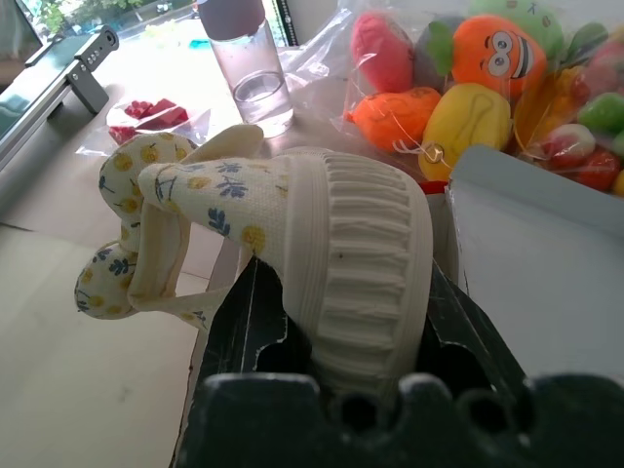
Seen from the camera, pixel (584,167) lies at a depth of 27.3 centimeters.
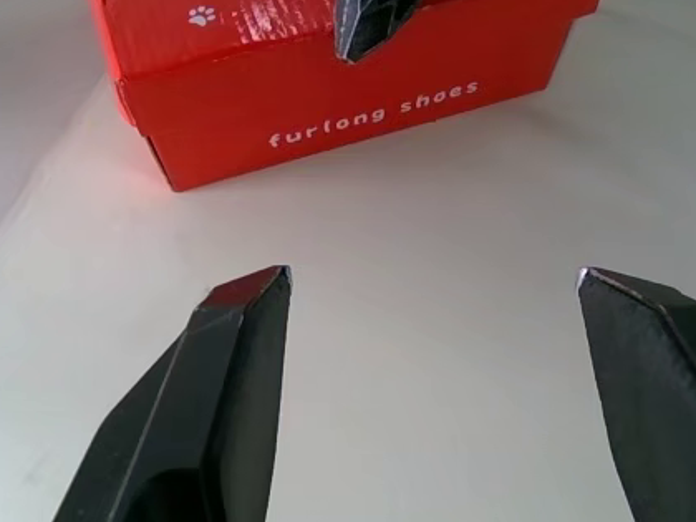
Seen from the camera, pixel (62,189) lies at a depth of 29.0 centimeters.
